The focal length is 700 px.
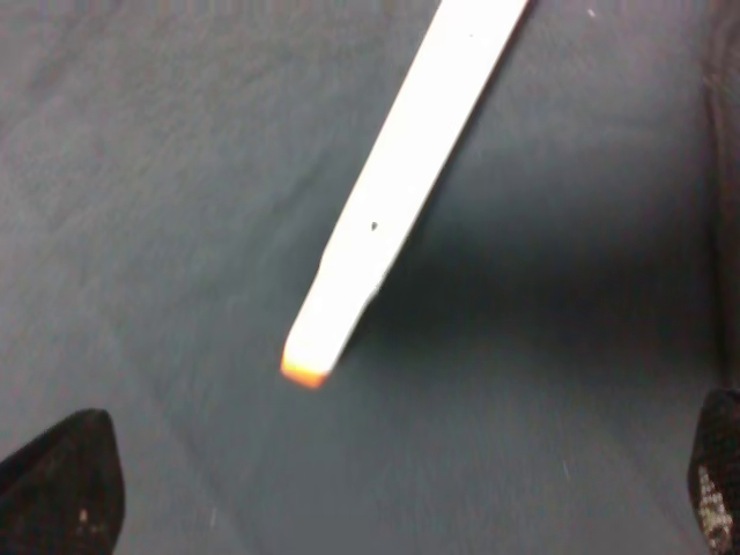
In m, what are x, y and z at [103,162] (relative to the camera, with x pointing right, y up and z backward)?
(-0.069, 0.030, -0.178)

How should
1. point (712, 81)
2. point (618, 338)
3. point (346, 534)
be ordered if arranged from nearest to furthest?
point (712, 81)
point (618, 338)
point (346, 534)

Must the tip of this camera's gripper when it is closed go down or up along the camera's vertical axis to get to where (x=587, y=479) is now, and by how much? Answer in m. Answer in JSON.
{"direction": "down", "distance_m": 0.025}

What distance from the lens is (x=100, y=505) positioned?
115 millimetres

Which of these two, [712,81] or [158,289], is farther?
[158,289]

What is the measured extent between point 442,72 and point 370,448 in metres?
0.10

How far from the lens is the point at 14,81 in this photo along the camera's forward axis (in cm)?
17.3

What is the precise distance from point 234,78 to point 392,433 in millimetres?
102

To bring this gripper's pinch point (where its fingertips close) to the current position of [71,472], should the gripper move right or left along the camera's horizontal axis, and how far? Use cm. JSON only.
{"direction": "left", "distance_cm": 4.9}

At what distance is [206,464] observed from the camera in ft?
0.67

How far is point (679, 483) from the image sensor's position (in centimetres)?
19.3

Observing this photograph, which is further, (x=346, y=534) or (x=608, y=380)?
(x=346, y=534)

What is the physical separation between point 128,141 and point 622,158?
12.0 centimetres

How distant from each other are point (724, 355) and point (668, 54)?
0.08 metres

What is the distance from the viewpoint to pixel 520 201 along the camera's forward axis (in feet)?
0.56

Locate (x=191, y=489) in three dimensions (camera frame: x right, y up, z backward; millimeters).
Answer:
(-55, -62, -209)

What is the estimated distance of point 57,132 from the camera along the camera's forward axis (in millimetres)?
176

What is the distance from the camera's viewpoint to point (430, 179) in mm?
162

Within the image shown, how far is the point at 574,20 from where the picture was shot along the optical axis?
0.16 metres

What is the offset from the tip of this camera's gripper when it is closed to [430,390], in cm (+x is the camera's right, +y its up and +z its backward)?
(1.1, 0.1, -6.7)

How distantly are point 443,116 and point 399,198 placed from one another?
0.068ft

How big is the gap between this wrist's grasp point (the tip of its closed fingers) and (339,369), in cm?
6.9

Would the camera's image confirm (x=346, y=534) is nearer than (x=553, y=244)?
No

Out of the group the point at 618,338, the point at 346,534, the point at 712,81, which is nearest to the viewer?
the point at 712,81

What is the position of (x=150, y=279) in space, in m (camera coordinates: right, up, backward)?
(-0.060, 0.001, -0.187)

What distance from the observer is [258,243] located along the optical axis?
0.593 feet

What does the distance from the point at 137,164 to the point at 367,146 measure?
58mm
